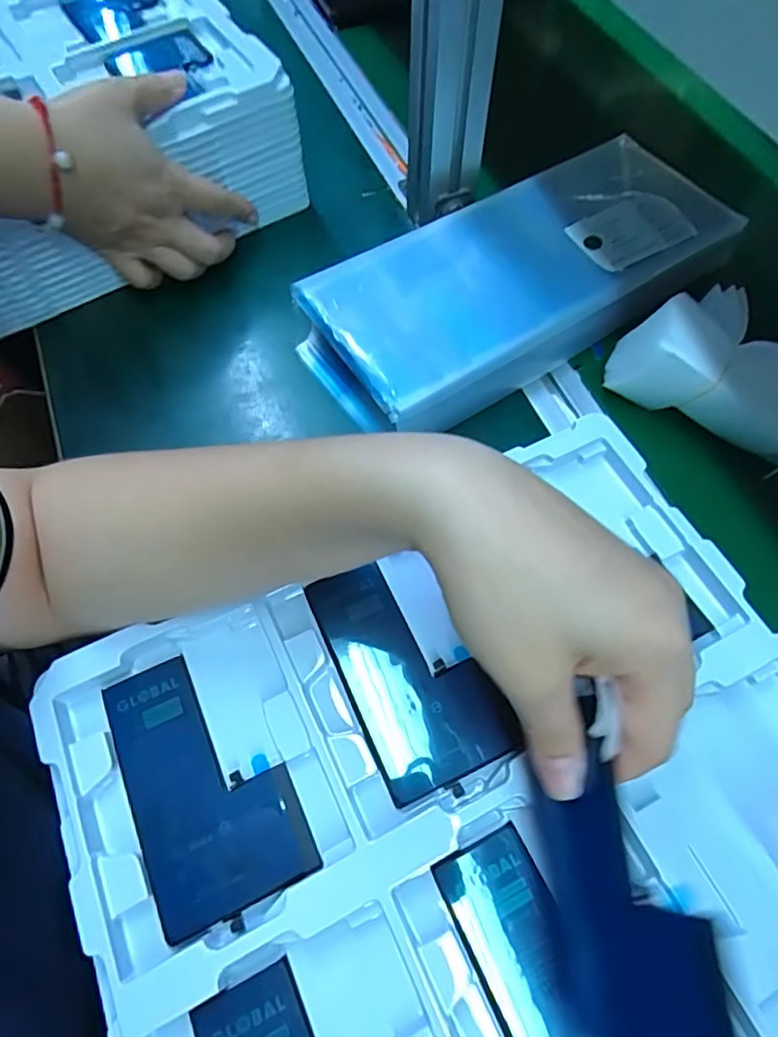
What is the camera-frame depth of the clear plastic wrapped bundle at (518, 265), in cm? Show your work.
Edges: (319, 380), (717, 201)
Real span parallel to the image plane ≈ 30.5 cm
Span in the image = √((717 − 319)² + (380 − 201)²) = 436 px
Focal length ≈ 580 px
Depth = focal length × real span / span in the image = 580 × 30.5 / 436 = 40.6 cm
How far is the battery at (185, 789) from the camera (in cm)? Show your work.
Edges: (154, 665), (248, 909)
Real span parallel to the image plane ≈ 11.3 cm
Span in the image = √((248 − 154)² + (909 − 665)²) = 261 px
Depth = focal length × real span / span in the image = 580 × 11.3 / 261 = 25.1 cm
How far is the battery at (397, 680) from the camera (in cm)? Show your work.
Edges: (365, 566), (460, 780)
Real span parallel to the image plane ≈ 11.0 cm
Span in the image = √((460 − 365)² + (780 − 566)²) = 234 px
Depth = focal length × real span / span in the image = 580 × 11.0 / 234 = 27.3 cm
